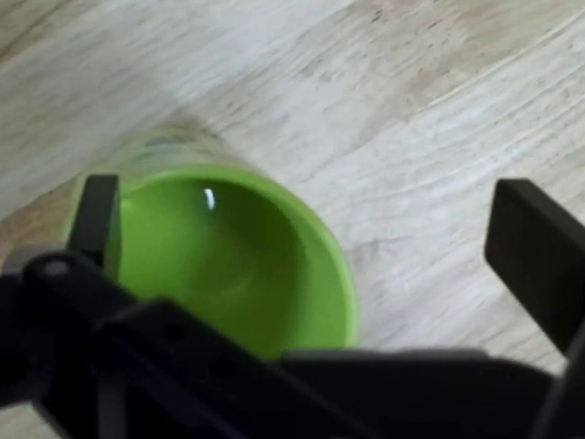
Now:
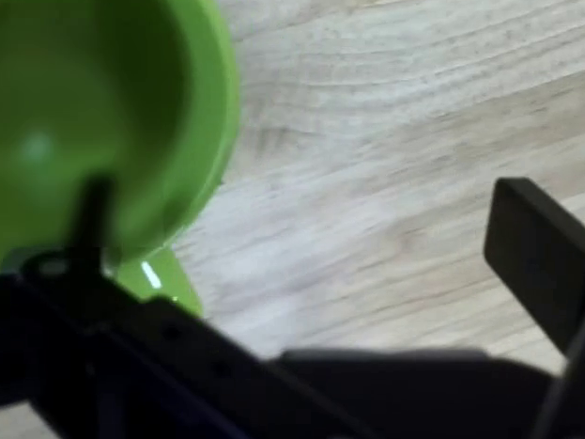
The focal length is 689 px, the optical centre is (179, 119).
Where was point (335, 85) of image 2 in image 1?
[411, 188]
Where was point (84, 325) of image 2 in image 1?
on the gripper
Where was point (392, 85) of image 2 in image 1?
[465, 171]
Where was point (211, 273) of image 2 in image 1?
hidden
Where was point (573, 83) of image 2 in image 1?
out of view
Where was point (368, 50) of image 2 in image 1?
[433, 148]
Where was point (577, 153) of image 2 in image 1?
out of view
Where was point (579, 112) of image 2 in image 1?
out of view
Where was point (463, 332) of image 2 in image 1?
out of view
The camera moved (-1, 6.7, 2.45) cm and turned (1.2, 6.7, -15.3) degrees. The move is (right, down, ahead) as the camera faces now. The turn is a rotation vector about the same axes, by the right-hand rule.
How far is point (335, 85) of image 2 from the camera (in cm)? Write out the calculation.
Match in image 1: (411, 188)
Lens distortion: small
Without the rotation = (411, 188) rotated by (-1.2, -6.7, 15.3) degrees = (299, 247)
Shift in y = 247 − 85 = 162 px
Pixels from centre = 247 − 119 = 128 px
Depth = (focal length × move down − pixels from centre × move ahead) ÷ shift = (689 × 6.7 − 128 × 2.45) ÷ 162 = (4616.3 − 313.6) ÷ 162 = 4302.7 ÷ 162 = 26.6 cm
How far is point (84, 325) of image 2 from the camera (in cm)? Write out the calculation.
Match in image 1: it moves with the camera, so can't triangulate
Depth ≈ 9.9 cm
